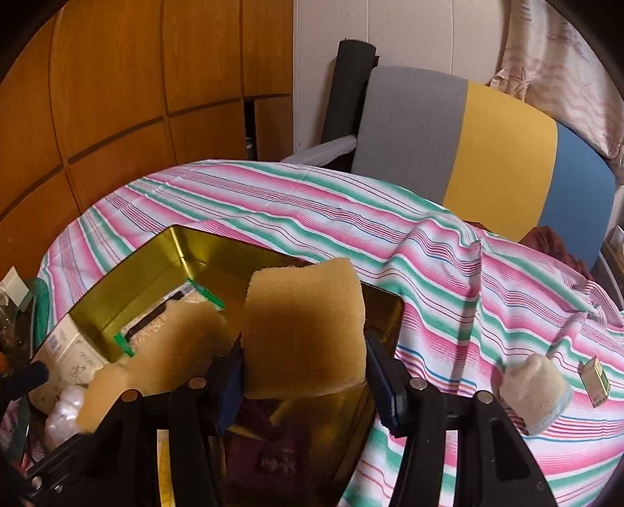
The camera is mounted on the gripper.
Ignore everything else; how wide is the sponge located at column 302, row 340?
Answer:
Approx. 5.2 centimetres.
Compute the depth of the sponge located at column 302, row 340 in camera coordinates.
Answer:
Approx. 9.4 centimetres.
